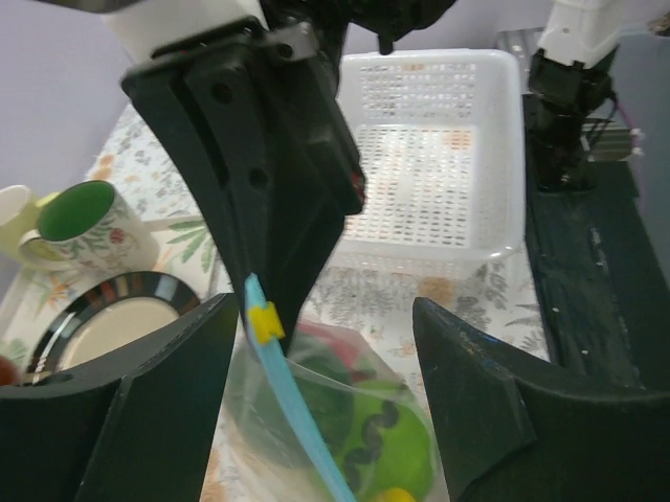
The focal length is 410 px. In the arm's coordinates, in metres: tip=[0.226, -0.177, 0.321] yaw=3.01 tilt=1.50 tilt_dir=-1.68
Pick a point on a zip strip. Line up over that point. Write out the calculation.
Zip strip: at (288, 403)
Spot straight below the gripper: (385, 453)
Gap right in the picture ≈ -0.019 m
Gap up in the picture ≈ -0.027 m, ignoring height (the point only appears above the landing spot because of the viewpoint)
Picture right, in the arm's axes = (cos(yaw), sin(yaw)) = (cos(3.01), sin(3.01)) = (-0.991, 0.131)
Picture up, in the arm's axes = (-sin(yaw), cos(yaw)) = (-0.131, -0.991)
Move = gap right · picture right + gap up · picture up = -0.019 · (-0.991, 0.131) + (-0.027) · (-0.131, -0.991) = (0.022, 0.024) m
Target = tip + move = (0.226, -0.177) + (0.022, 0.024) = (0.248, -0.153) m
Distance to move = √(0.022² + 0.024²) = 0.033 m
Lined up before moving (within 0.02 m)? 0.033 ≥ 0.02, so no
